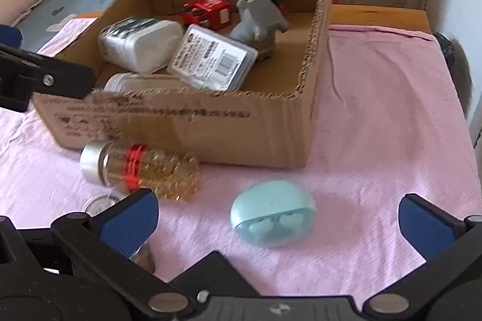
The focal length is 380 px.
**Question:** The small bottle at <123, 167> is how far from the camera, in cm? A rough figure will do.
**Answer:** Around 26 cm.

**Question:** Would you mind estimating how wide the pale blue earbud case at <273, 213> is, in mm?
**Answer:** Around 59 mm.

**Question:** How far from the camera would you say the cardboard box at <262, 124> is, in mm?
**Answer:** Around 255 mm.

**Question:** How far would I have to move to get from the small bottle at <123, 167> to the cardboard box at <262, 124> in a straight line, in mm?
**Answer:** Around 109 mm.

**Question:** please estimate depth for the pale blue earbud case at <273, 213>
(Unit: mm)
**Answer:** Around 242 mm.

